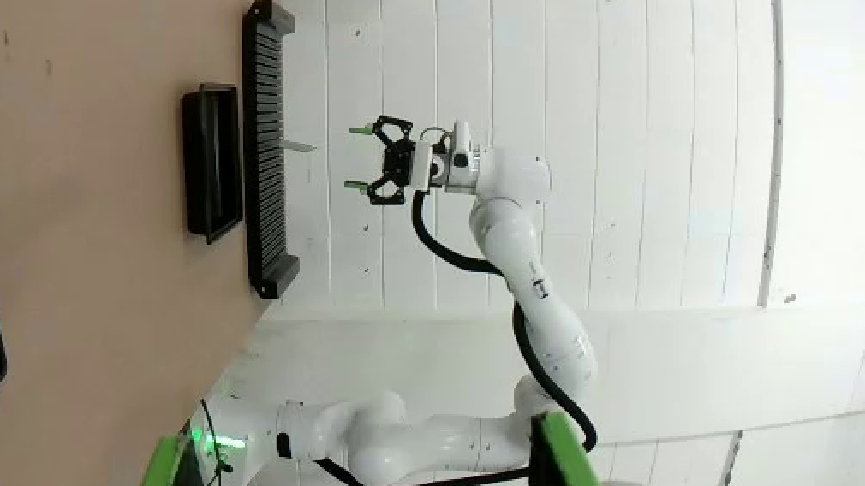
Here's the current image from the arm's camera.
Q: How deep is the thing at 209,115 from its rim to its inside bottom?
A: approx. 0.021 m
